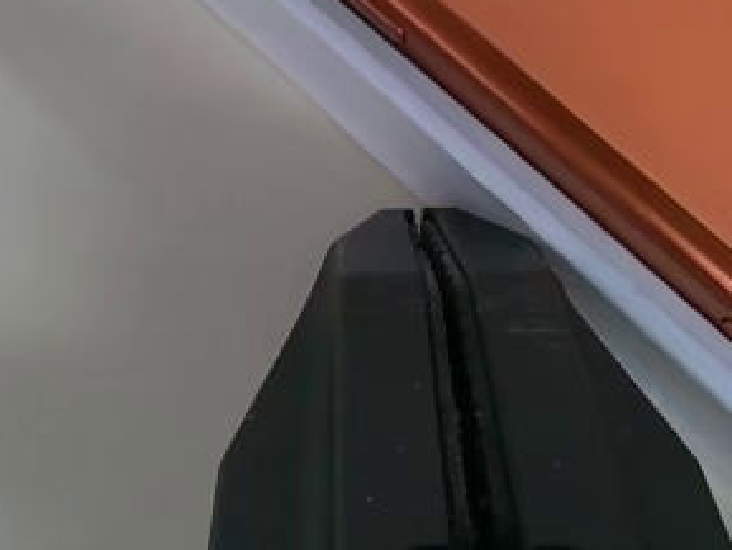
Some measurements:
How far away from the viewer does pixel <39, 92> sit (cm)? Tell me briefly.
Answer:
The photo places pixel <39, 92> at a depth of 10 centimetres.
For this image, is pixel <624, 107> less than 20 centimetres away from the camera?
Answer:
Yes
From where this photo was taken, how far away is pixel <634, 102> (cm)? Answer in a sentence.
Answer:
From the viewpoint of this photo, pixel <634, 102> is 9 centimetres away.
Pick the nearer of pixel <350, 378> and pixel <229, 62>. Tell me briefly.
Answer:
Depth-wise, of pixel <350, 378> and pixel <229, 62>, the nearer is pixel <350, 378>.
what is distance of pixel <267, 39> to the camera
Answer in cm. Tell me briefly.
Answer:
Pixel <267, 39> lies at roughly 10 centimetres from the camera.
